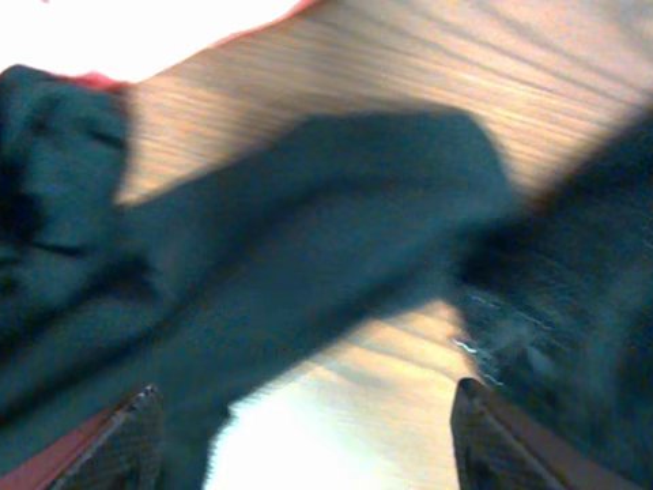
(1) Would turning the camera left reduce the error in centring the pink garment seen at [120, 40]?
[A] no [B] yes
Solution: B
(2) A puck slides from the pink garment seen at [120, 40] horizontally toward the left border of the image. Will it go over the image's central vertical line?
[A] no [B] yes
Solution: A
